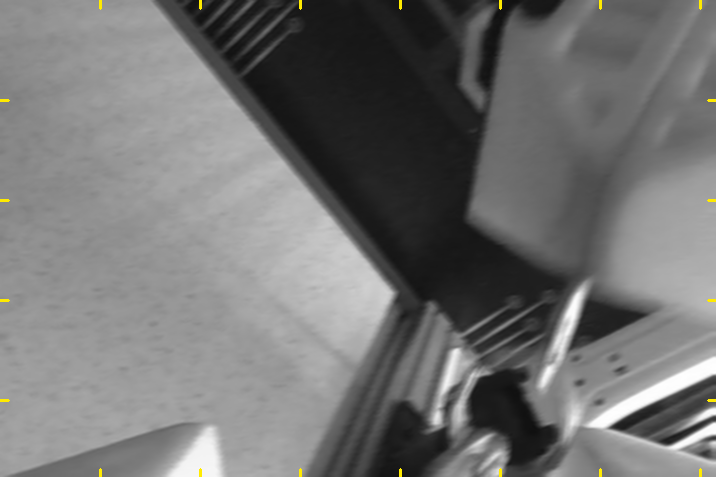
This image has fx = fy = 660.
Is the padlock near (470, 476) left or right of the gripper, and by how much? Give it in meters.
0.058 meters to the right.

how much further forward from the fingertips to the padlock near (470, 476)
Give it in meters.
0.268 meters in the pointing direction.

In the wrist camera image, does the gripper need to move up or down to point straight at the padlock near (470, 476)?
Shift down, then it points at the padlock near (470, 476).

